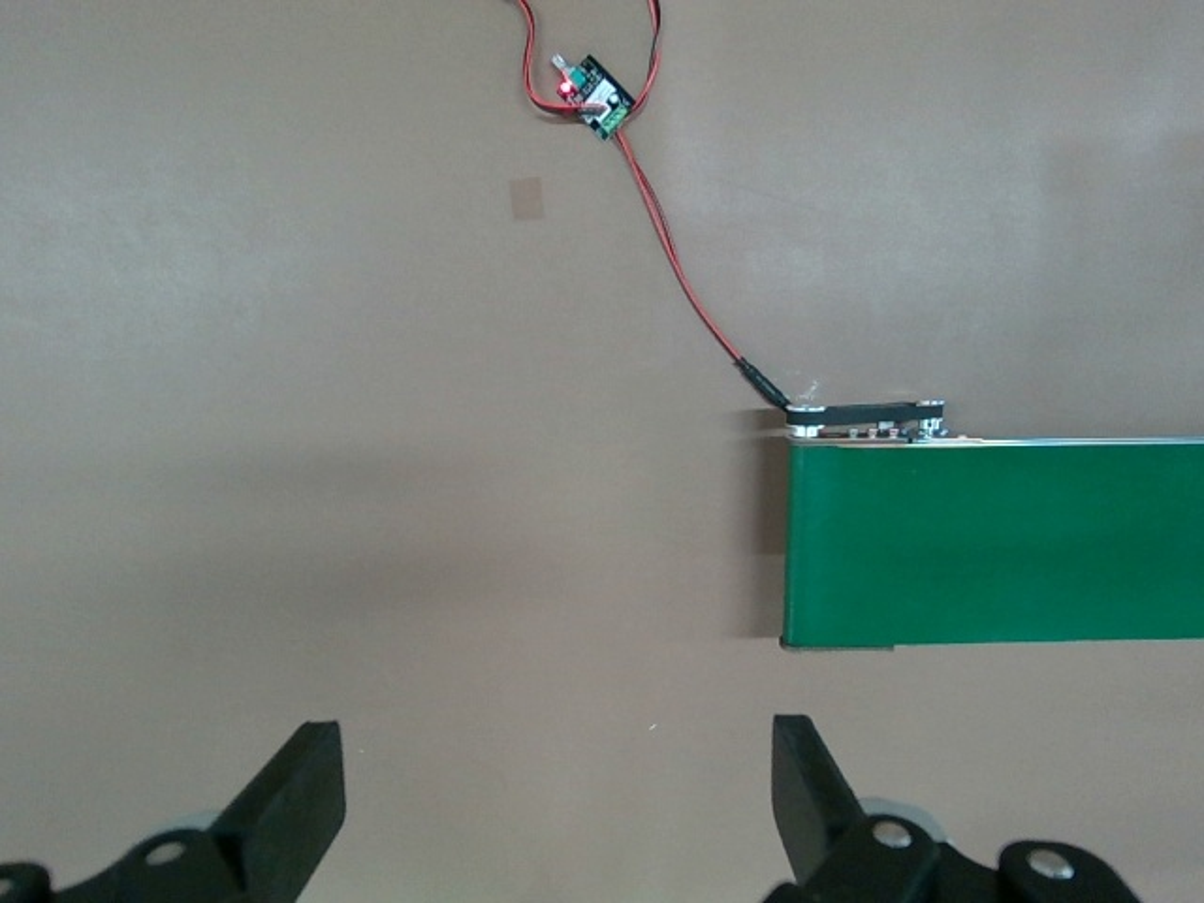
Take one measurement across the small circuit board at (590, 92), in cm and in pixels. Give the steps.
Actual size ≈ 6.7 cm
Endpoints: (554, 56), (621, 122)
Size in the image = sqrt((621 - 554)^2 + (122 - 56)^2) = 94 px
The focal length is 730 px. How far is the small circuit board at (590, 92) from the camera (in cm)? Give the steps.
Depth = focal length * actual size / size in the image = 730 * 6.7 / 94 = 52.0 cm
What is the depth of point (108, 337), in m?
0.553
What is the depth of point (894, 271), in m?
0.552
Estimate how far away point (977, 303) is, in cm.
55.7
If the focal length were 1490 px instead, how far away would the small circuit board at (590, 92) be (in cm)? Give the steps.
Depth = focal length * actual size / size in the image = 1490 * 6.7 / 94 = 106.2 cm
